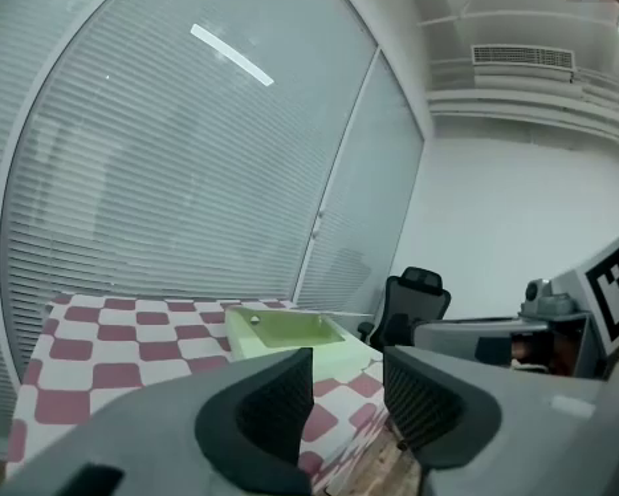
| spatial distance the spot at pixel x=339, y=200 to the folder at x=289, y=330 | 72.8 cm |
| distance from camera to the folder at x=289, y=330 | 58.9 cm |
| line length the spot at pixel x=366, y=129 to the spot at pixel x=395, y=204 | 70.3 cm |
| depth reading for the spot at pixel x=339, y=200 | 105.8 cm |
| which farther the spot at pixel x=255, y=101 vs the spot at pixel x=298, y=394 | The spot at pixel x=255, y=101 |
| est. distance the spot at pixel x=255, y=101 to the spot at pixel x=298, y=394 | 83.8 cm |
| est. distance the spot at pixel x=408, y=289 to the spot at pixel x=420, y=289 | 9.4 cm |
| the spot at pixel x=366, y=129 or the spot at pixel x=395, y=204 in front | The spot at pixel x=366, y=129 |
